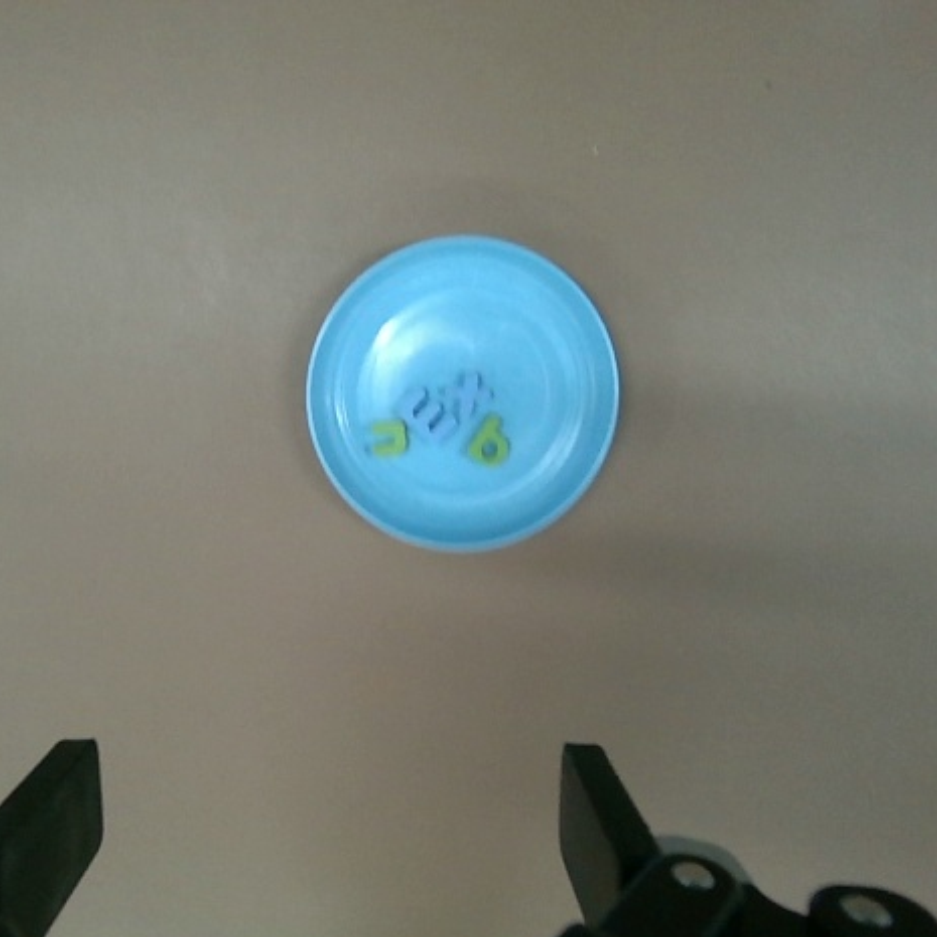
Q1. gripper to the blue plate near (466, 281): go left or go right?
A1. right

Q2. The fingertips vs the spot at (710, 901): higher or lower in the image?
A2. higher

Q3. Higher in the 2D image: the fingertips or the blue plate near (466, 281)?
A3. the blue plate near (466, 281)

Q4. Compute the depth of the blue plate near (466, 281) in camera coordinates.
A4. about 50.0 centimeters

